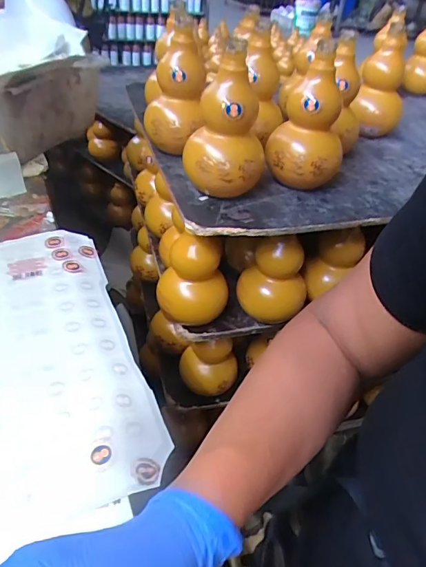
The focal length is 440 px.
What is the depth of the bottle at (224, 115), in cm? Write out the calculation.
Opposite edges: (229, 39), (246, 193)
True span ≈ 19.1 cm
Apparent span = √((246 − 229)² + (193 − 39)²) = 155 px
Distance = focal length × true span ÷ apparent span = 440 × 19.1 ÷ 155 = 54.2 cm
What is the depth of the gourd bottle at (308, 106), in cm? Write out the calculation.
Opposite edges: (320, 40), (323, 185)
True span ≈ 18.9 cm
Apparent span = √((323 − 320)² + (185 − 40)²) = 145 px
Distance = focal length × true span ÷ apparent span = 440 × 18.9 ÷ 145 = 57.4 cm
